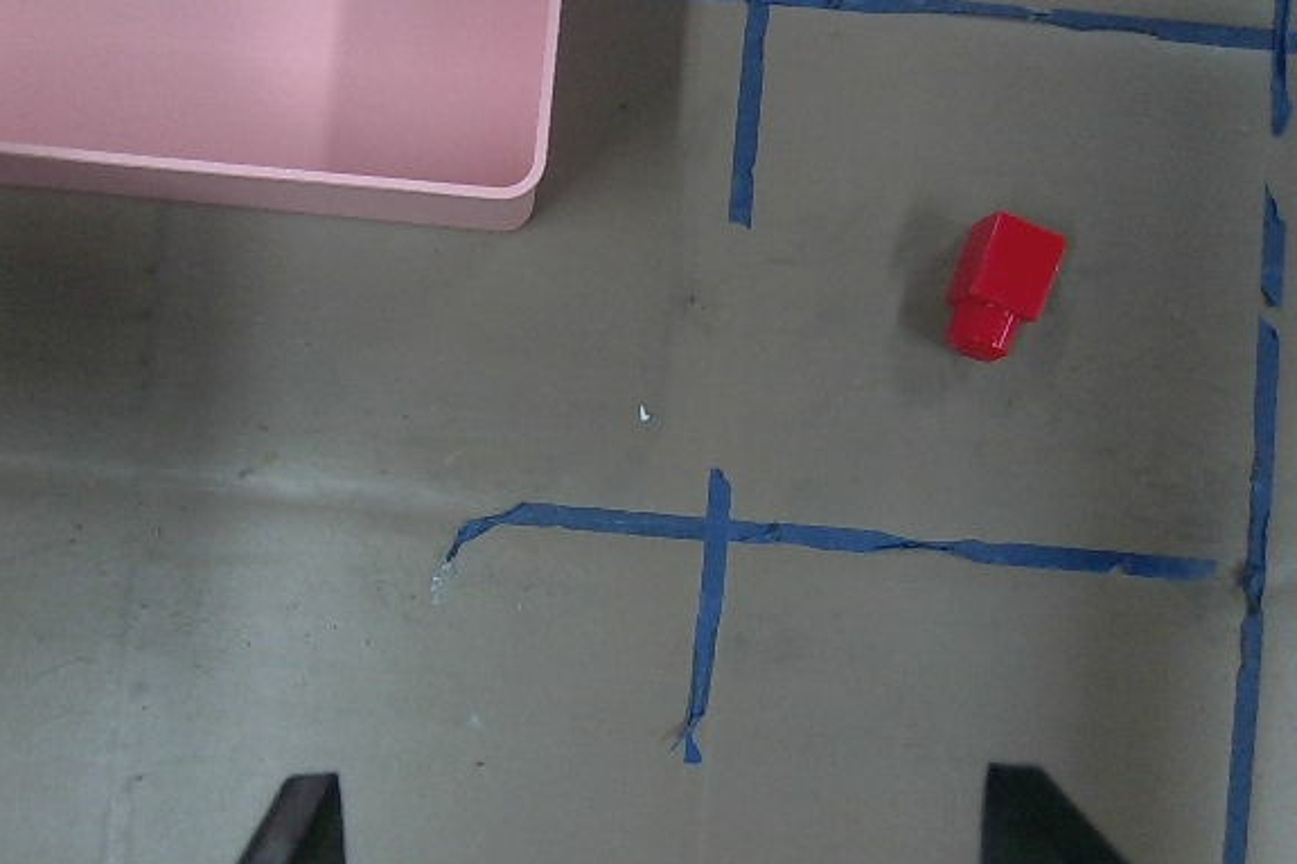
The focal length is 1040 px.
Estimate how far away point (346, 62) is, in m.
0.461
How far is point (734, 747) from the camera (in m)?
0.455
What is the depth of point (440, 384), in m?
0.459
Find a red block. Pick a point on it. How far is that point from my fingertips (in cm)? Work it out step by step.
Where the fingertips would meet: pixel (659, 800), depth ≈ 16.0 cm
Red block: pixel (1004, 280), depth ≈ 43.0 cm
Forward = object depth − fingertip depth = 43.0 − 16.0 = 27.0 cm
Right of the fingertips ≈ 16.1 cm
Down from the fingertips ≈ -11.3 cm
Distance = √(forward² + right² + down²) = √(27.0² + 16.1² + (-11.3)²) = 33.4 cm
